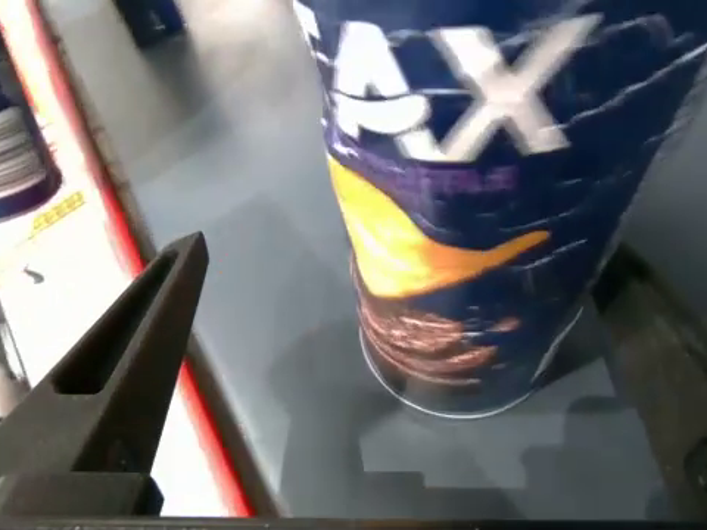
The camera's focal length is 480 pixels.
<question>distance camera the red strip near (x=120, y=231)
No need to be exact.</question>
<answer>228 millimetres</answer>
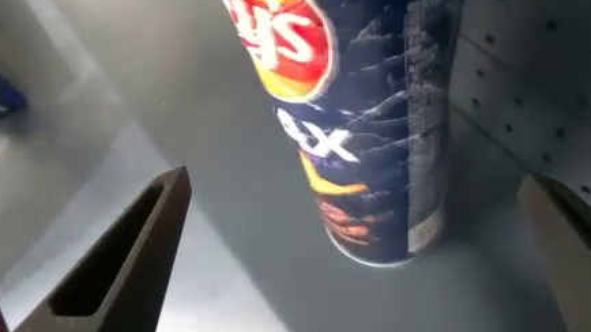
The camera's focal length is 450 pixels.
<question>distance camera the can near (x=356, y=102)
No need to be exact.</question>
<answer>115 millimetres</answer>
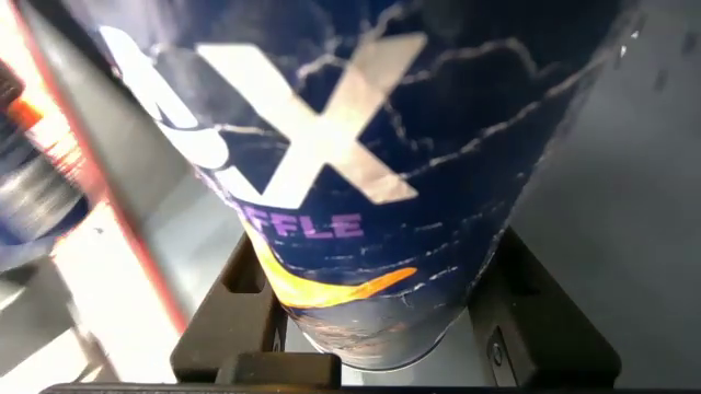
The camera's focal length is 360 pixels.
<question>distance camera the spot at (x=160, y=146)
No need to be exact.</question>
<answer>283 millimetres</answer>
